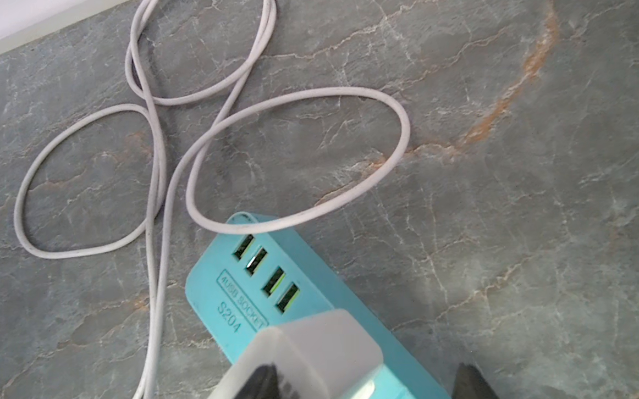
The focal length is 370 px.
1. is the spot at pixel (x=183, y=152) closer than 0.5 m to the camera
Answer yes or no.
yes
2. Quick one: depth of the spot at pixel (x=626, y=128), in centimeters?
I'd estimate 13.7 cm.
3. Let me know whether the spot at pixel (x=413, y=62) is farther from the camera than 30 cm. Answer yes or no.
no
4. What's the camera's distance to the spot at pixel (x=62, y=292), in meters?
It's about 0.264 m away.
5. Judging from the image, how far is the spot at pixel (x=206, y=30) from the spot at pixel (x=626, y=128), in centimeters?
Looks like 24.1 cm.
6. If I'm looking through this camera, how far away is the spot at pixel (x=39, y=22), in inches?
About 13.4 in from the camera.
